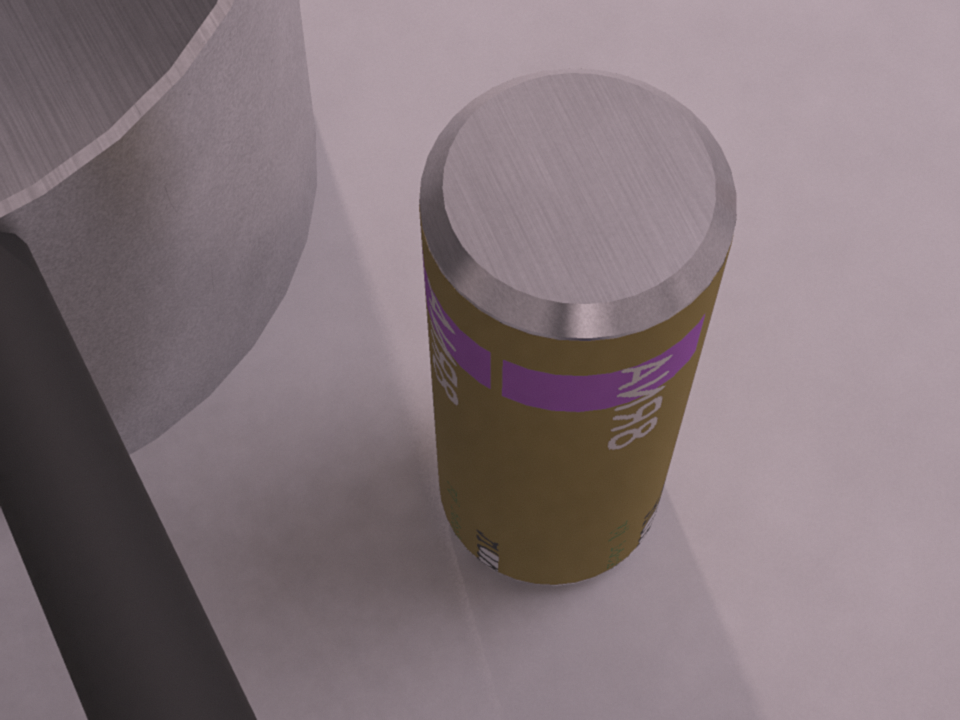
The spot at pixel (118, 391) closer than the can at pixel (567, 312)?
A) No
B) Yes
A) No
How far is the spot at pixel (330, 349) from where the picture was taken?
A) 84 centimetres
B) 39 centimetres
B) 39 centimetres
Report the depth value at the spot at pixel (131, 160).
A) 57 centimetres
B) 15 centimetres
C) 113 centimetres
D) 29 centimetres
D) 29 centimetres
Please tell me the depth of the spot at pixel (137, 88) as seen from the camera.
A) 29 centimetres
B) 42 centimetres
B) 42 centimetres
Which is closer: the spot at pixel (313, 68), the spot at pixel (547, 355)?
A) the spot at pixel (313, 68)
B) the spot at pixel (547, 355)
B) the spot at pixel (547, 355)
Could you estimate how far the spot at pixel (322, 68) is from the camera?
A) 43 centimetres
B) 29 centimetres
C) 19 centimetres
A) 43 centimetres
